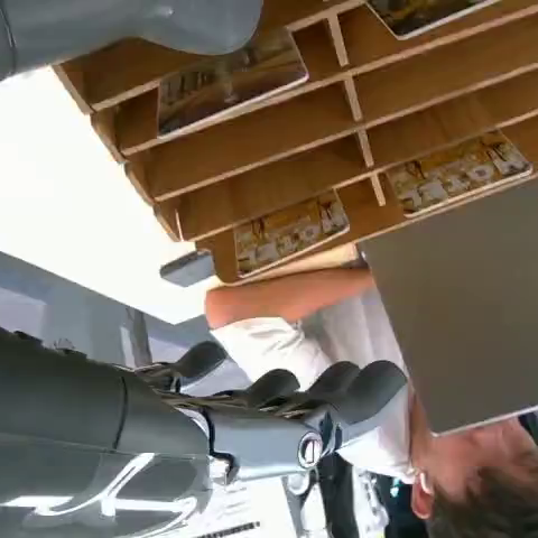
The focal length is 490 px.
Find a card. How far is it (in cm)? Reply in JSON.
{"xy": [293, 230], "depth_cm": 22.3}
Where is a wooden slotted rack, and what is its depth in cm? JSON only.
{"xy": [395, 100], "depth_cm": 20.8}
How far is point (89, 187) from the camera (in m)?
0.384
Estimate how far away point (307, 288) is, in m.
0.659
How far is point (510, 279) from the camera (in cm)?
35.0
